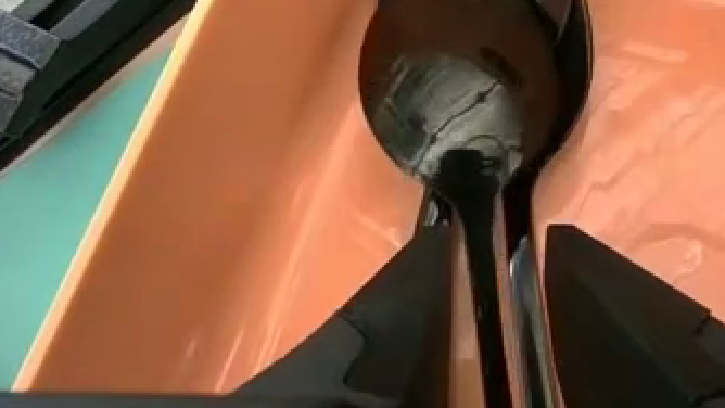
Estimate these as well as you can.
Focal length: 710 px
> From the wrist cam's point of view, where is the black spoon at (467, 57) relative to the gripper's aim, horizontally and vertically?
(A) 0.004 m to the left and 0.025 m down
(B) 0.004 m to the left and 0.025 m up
B
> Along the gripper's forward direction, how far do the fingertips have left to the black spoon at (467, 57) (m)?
0.023 m.
